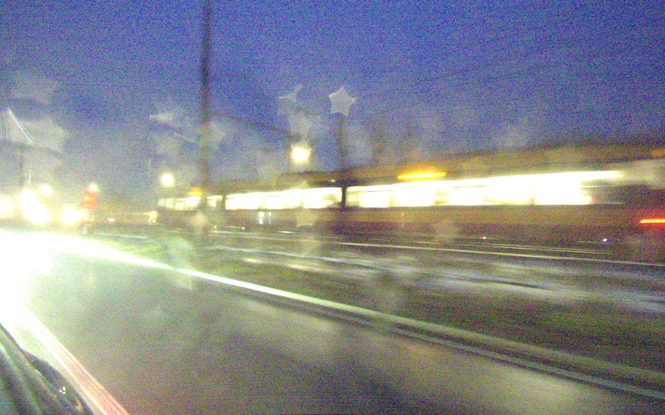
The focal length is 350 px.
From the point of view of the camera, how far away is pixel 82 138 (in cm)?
2147

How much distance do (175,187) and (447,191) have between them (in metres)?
25.3

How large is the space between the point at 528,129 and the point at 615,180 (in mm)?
3076

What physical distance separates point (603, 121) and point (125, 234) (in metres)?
25.0

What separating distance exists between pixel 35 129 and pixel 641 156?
35.4 metres

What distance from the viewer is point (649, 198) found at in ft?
33.6

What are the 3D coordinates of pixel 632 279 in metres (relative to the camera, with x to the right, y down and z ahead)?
(5.65, 1.32, 6.38)

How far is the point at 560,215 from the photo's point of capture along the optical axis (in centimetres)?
1169

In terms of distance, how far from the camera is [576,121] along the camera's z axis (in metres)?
11.5

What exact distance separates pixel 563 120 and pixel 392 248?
7507 millimetres

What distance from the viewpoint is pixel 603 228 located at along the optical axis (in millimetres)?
10931

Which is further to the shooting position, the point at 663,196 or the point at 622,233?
the point at 622,233

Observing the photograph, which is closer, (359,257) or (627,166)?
(359,257)

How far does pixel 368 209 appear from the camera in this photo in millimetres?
16842

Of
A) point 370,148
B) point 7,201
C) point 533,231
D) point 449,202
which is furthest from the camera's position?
point 370,148

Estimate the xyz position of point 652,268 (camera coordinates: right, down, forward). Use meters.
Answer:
(6.50, 1.20, 6.90)

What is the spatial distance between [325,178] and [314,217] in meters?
2.19

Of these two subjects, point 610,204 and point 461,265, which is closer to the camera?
point 461,265

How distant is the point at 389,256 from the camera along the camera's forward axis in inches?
397

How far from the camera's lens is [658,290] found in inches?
233

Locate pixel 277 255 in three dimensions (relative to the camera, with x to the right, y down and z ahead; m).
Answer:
(-1.70, 1.60, 11.71)

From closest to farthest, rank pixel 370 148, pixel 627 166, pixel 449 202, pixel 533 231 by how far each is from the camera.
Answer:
pixel 627 166, pixel 533 231, pixel 449 202, pixel 370 148

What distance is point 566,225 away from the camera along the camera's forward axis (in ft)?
38.0
